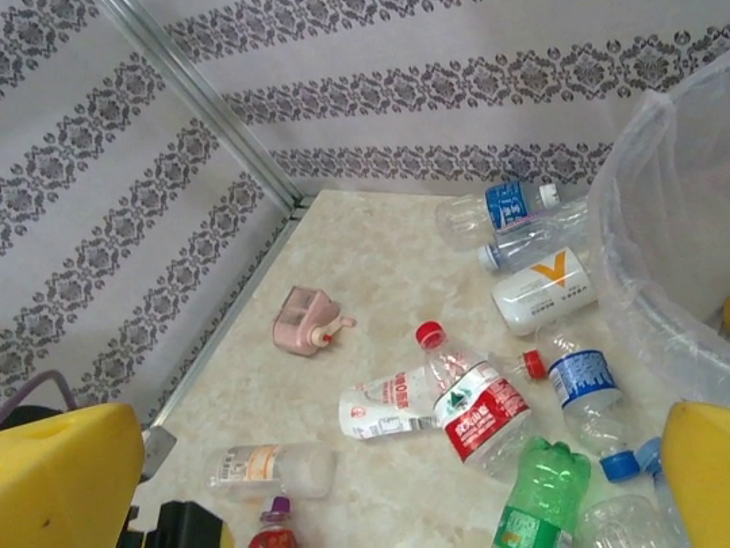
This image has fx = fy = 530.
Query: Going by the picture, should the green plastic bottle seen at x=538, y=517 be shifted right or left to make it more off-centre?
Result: Right
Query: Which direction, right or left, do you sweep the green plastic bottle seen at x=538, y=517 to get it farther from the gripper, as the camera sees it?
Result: Right
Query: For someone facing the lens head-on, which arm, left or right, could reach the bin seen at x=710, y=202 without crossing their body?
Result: Left
